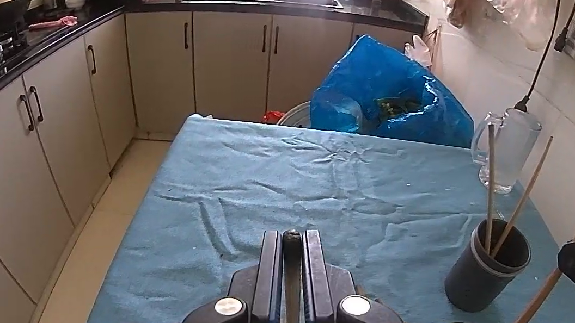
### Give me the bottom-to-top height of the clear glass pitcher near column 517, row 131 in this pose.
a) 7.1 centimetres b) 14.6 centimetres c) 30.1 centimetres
b)

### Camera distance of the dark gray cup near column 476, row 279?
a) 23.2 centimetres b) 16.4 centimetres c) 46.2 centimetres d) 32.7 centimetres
d)

